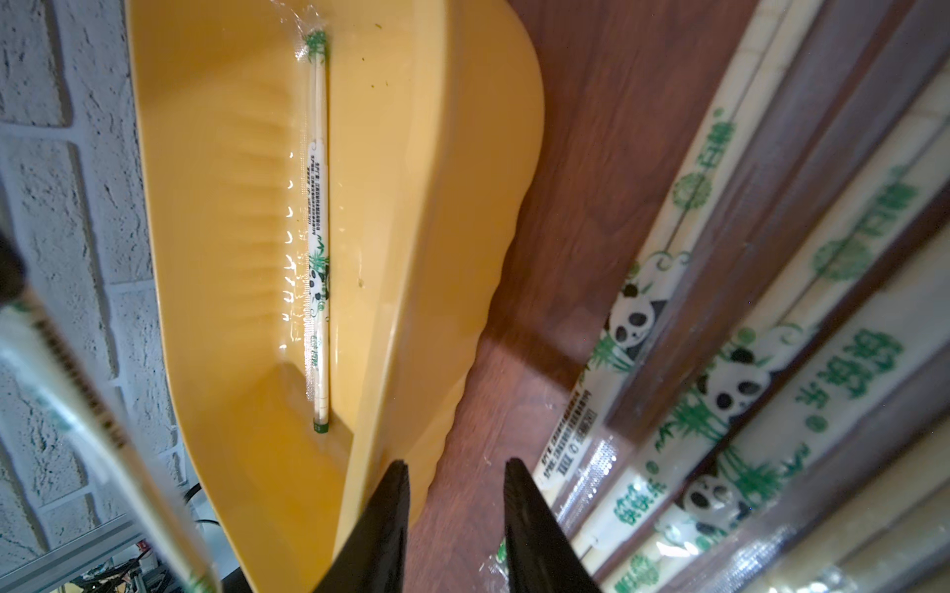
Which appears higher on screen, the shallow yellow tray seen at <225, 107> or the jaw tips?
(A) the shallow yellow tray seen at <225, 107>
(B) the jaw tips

A

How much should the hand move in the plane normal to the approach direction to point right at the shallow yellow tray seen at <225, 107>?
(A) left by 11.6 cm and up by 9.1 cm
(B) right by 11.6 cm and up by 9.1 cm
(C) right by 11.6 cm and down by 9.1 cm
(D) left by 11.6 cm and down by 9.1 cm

A

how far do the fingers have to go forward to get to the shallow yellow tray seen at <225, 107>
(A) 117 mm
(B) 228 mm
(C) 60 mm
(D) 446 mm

A

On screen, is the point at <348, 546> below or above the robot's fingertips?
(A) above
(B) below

B

